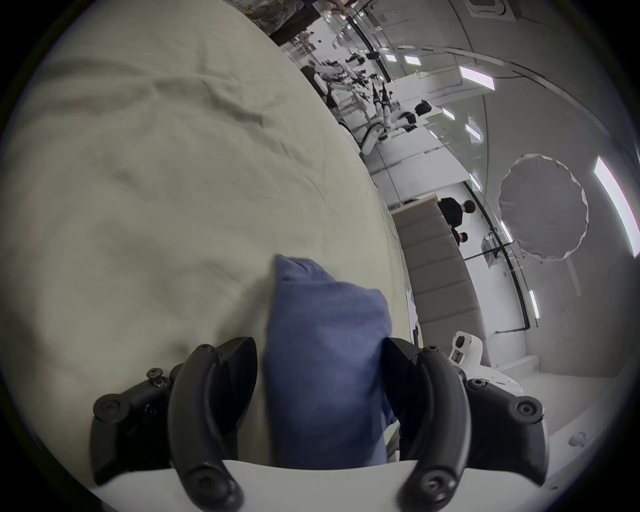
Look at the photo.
* **depth offset the surface at (411, 150) relative to the surface at (297, 133) (inches):** 109.0
* **the surface at (411, 150) distance from the surface at (330, 91) (inches):** 93.2
* **estimated depth of the surface at (330, 91) (inches):** 130.0
* **the surface at (240, 298) distance to camera (inches):** 3.8
* **point-to-point distance the surface at (474, 300)–the surface at (297, 133) (inches):** 40.7
* **the surface at (474, 300) depth from viewpoint (inches):** 29.0
